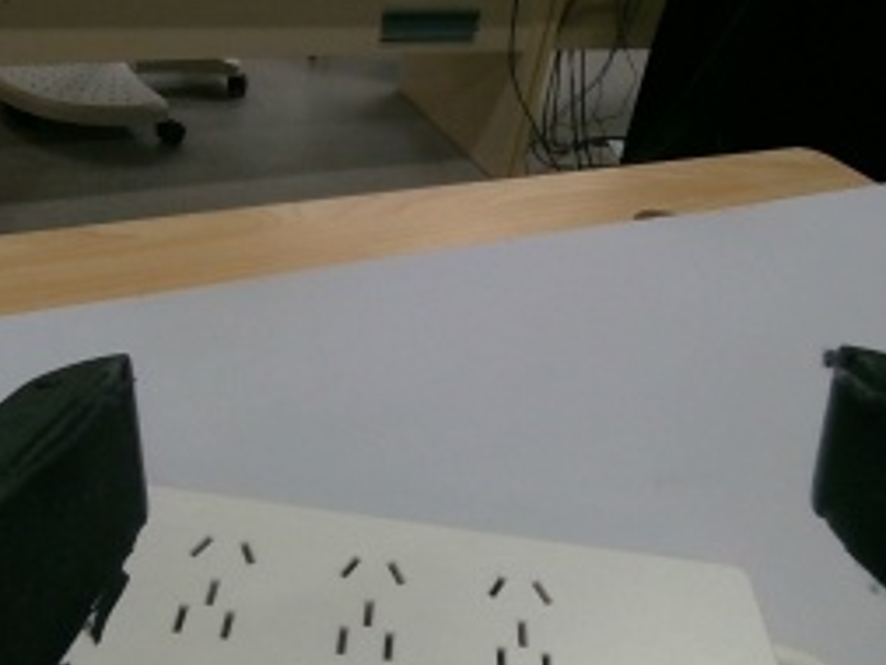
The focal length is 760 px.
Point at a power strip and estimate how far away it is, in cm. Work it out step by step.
Location: (323, 635)
Edges: (110, 622), (761, 622)
Span in the image = 761 - 110 = 651 px
True span ≈ 18.8 cm
Distance from the camera = focal length × true span / span in the image = 760 × 18.8 / 651 = 21.9 cm
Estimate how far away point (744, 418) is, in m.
0.339
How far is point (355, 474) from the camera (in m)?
0.284
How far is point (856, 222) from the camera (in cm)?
51.2
